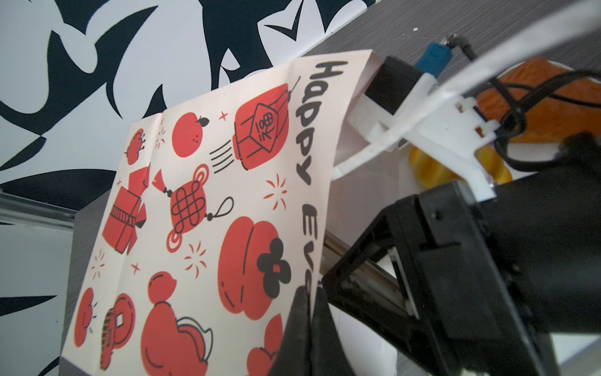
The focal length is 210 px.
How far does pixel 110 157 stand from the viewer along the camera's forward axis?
0.431m

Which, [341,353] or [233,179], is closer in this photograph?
[341,353]

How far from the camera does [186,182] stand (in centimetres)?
17.9

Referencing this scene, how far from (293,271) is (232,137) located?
0.364 ft

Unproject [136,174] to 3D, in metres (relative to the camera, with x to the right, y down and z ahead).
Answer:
(-0.166, -0.014, 0.220)

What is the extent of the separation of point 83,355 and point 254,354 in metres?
0.180

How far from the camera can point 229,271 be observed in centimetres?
12.7

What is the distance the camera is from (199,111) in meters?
0.198

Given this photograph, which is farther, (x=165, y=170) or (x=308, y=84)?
(x=165, y=170)

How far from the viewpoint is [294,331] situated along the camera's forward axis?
0.070 meters

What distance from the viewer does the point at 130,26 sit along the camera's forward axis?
304 mm

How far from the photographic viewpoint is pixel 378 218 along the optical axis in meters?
0.106

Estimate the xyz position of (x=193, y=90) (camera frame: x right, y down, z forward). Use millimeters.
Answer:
(-201, -172, 398)

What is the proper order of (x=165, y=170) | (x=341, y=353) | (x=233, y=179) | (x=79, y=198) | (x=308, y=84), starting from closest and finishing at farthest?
1. (x=341, y=353)
2. (x=308, y=84)
3. (x=233, y=179)
4. (x=165, y=170)
5. (x=79, y=198)

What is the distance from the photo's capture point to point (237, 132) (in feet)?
0.541

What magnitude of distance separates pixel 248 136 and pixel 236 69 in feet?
1.028

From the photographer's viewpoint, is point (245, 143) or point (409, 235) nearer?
point (409, 235)

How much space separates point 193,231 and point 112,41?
13.22 inches

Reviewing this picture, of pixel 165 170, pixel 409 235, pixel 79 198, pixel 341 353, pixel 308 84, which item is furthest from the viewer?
pixel 79 198

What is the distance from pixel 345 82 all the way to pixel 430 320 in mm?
106

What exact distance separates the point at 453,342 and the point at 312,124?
104 millimetres

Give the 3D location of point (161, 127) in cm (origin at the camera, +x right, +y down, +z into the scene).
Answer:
(-14.1, -5.8, 21.8)

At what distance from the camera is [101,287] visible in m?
0.201
